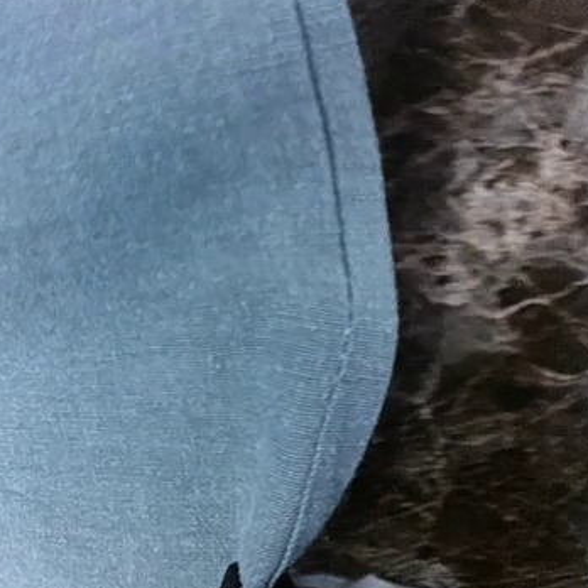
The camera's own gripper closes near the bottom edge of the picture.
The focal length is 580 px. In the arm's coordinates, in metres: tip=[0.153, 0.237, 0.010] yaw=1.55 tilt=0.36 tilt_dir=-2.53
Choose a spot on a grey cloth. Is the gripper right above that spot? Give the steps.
Grey cloth: at (61, 281)
Going straight down, the gripper lands at: (257, 583)
Gap right in the picture ~ -0.031 m
Gap up in the picture ~ 0.054 m
Picture right, in the arm's axes = (cos(yaw), sin(yaw)) = (cos(1.55), sin(1.55)) = (0.021, 1.000)
Picture up, in the arm's axes = (-sin(yaw), cos(yaw)) = (-1.000, 0.021)
Move = gap right * picture right + gap up * picture up = -0.031 * (0.021, 1.000) + 0.054 * (-1.000, 0.021) = (-0.055, -0.030) m
Target = tip + move = (0.153, 0.237) + (-0.055, -0.030) = (0.098, 0.207) m
Length of the move = sqrt((-0.055)**2 + (-0.030)**2) = 0.063 m
Lined up (within 0.02 m)? 0.063 >= 0.02, so no
